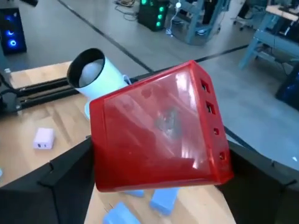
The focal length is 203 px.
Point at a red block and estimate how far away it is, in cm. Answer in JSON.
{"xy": [157, 134], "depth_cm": 8.0}
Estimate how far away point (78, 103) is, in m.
0.616
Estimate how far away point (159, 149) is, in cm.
7.9
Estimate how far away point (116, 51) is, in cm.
272.7
